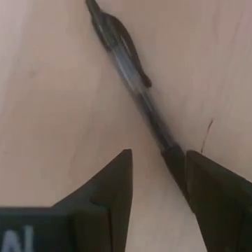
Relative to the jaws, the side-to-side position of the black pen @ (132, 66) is 1.1 cm to the left.
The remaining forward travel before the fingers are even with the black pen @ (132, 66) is 3.0 cm.
